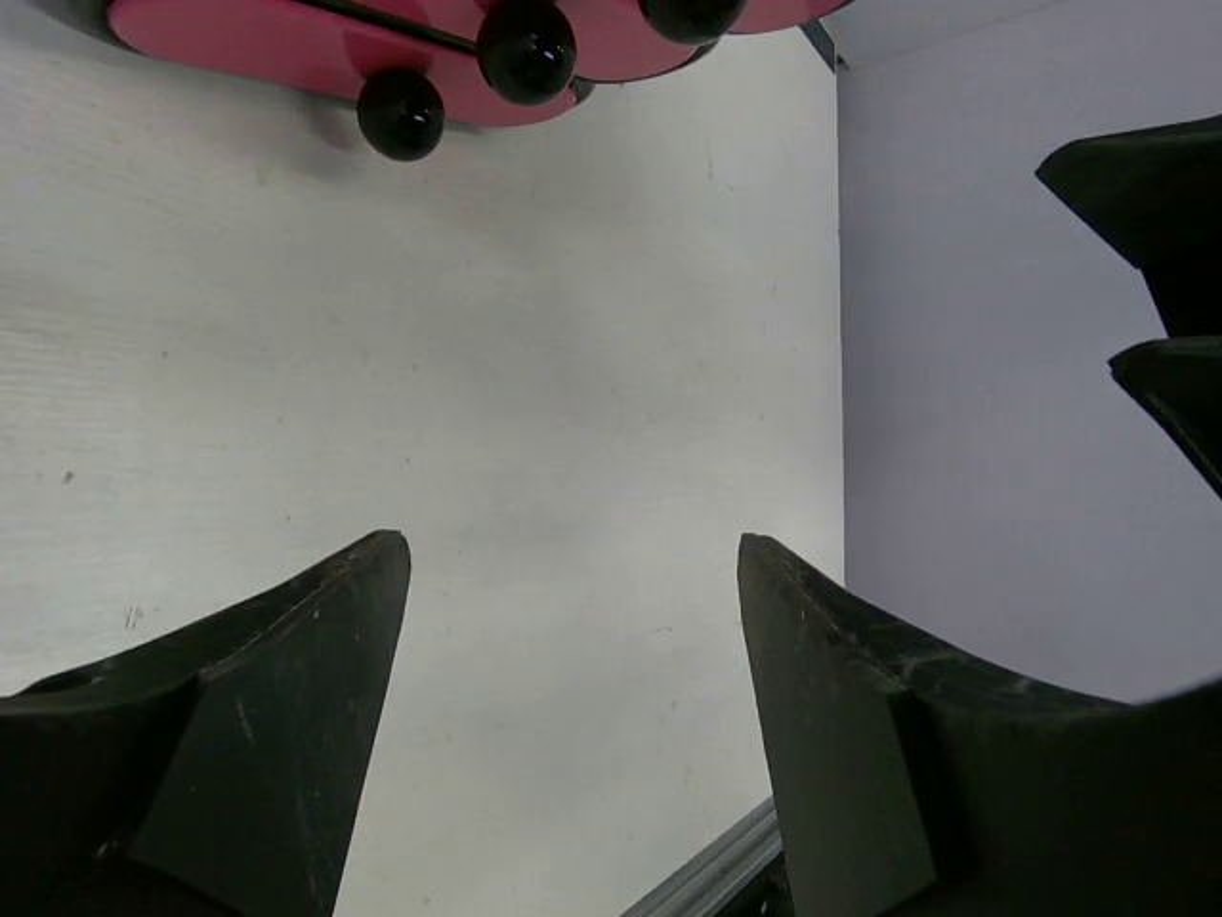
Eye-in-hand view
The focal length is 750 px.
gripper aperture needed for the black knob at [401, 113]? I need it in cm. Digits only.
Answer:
2.9
